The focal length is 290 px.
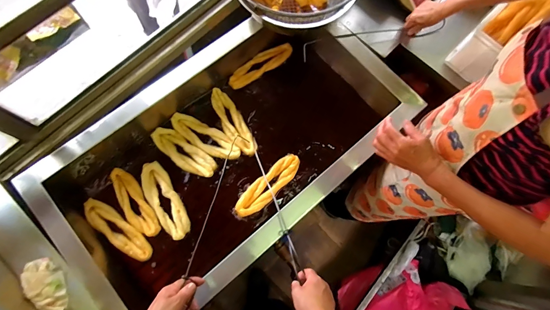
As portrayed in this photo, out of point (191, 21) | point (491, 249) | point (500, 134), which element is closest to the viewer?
point (500, 134)

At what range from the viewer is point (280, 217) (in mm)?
715

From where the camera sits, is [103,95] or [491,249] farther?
[491,249]

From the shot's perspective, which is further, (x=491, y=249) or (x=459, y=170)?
(x=491, y=249)

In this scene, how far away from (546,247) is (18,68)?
1.230m

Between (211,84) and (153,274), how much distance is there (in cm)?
63.2

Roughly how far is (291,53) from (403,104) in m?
0.417

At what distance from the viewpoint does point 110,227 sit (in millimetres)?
849

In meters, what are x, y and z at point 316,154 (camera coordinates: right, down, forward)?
(0.129, -0.001, 0.942)

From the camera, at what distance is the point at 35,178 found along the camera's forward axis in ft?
2.576

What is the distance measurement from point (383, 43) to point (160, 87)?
31.09 inches

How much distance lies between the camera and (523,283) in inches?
46.08

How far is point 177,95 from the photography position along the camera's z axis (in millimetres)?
934

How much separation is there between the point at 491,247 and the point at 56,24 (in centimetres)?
169.4

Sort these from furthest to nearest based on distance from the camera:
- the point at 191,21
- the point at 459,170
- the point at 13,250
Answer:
the point at 191,21
the point at 13,250
the point at 459,170

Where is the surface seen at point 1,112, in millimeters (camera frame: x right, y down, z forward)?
(-737, -115, 758)

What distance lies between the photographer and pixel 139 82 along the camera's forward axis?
100.8 cm

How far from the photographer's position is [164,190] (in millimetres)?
883

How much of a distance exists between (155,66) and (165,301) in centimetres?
80.0

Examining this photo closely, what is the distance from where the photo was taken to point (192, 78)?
0.916m

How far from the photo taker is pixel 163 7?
1.786m

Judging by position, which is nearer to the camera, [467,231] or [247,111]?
[247,111]

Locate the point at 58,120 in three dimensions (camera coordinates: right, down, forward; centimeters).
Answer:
(-67.9, -10.6, 89.1)
